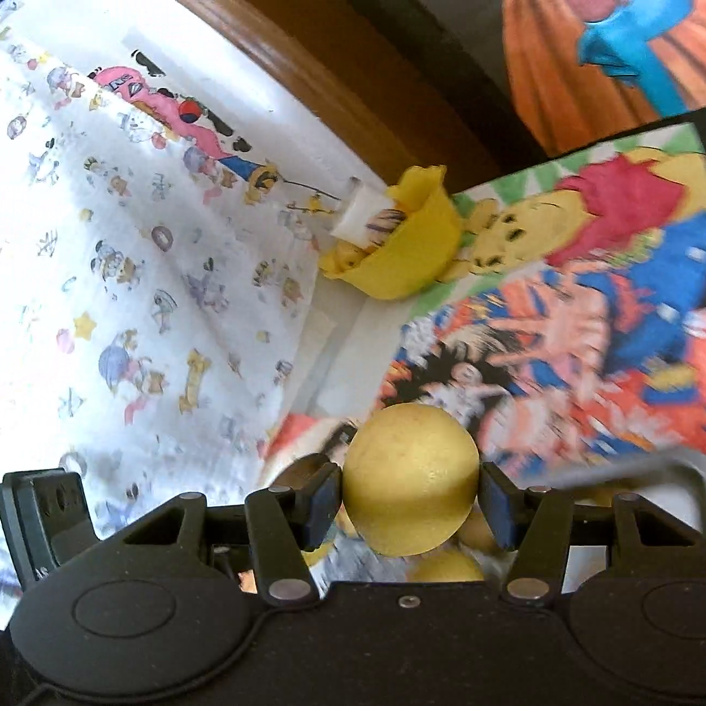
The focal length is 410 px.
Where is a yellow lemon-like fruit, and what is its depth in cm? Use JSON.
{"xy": [409, 474], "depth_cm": 12.4}
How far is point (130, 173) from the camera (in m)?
0.379
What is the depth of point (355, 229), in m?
0.471
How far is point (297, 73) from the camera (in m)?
0.457
